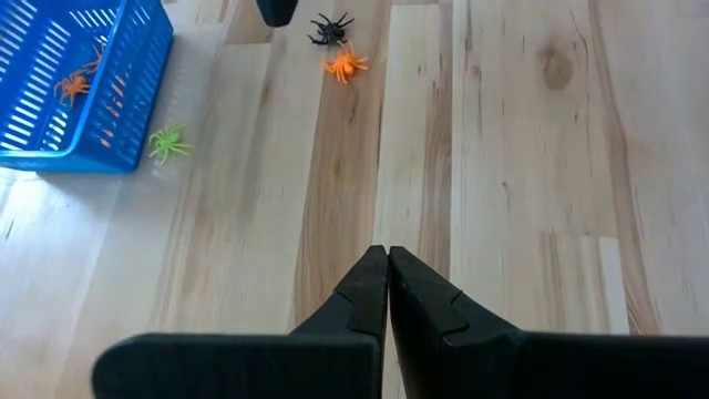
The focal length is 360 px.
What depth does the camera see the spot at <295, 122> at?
~9.6in
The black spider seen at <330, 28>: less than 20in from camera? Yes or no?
Yes
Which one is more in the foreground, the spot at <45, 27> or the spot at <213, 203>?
The spot at <213, 203>
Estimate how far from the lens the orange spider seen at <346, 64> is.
~9.8in
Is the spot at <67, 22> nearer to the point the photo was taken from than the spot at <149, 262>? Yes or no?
No
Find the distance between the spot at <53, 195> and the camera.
~10.0in
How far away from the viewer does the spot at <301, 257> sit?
~8.4in
